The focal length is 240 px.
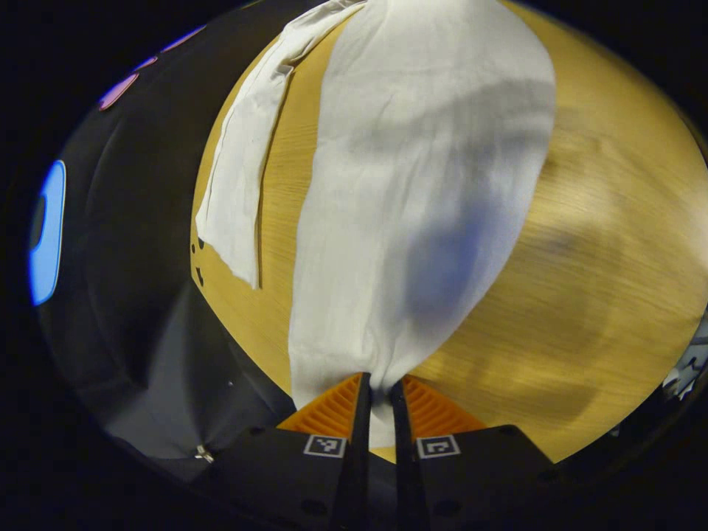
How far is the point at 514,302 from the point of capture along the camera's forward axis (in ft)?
0.291

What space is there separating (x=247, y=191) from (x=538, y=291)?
0.296m

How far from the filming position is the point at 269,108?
213 mm

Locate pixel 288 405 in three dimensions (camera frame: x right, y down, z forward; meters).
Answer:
(-0.190, 0.421, 0.516)

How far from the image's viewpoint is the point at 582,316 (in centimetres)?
6.6

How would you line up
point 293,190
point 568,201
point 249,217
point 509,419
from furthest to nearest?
point 249,217 > point 293,190 > point 509,419 > point 568,201

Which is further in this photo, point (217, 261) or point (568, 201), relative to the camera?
point (217, 261)

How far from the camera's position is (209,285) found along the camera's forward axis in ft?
1.376

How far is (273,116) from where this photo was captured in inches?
8.09

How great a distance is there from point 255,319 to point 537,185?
32.7cm

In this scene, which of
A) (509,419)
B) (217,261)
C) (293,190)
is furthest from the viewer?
(217,261)

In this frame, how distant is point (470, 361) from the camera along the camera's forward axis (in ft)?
0.349

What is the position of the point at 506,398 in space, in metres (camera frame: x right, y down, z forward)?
(0.084, 0.087, 0.093)

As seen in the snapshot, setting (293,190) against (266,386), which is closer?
(293,190)

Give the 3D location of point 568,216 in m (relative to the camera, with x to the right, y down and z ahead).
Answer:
(0.088, -0.025, 0.066)

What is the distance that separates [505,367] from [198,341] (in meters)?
0.639

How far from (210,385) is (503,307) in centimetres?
65.1

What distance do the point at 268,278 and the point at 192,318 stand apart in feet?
1.423

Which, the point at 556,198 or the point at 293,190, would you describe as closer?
the point at 556,198

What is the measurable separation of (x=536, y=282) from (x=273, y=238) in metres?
0.222

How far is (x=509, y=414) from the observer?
0.091 metres

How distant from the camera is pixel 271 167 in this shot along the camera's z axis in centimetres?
21.6

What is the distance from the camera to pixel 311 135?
175 mm
